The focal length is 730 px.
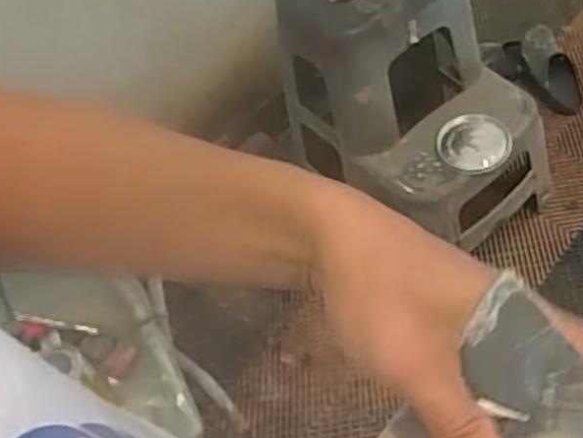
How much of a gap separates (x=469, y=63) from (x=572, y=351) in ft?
4.080

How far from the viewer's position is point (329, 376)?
153.7cm

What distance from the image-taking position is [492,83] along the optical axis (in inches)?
59.35

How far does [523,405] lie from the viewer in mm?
292

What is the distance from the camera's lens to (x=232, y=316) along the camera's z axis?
1741 millimetres

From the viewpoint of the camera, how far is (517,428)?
29.4cm

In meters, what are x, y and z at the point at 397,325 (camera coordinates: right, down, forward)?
(0.045, 0.043, 0.298)

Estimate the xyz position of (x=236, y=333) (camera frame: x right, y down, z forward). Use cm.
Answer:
(-9.8, 24.4, 171.1)

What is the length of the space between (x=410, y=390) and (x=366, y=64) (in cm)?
109.9

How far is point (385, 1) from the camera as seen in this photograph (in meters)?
1.296

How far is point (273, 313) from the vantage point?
1702 millimetres

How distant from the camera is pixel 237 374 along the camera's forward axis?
1664 millimetres

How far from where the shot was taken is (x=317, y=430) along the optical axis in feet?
4.878

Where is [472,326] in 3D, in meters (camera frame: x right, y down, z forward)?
(0.076, 0.045, 0.299)
